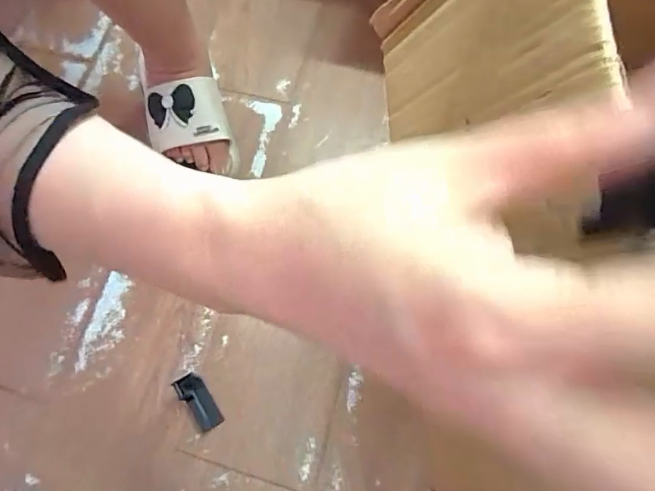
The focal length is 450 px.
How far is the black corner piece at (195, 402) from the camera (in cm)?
49.0
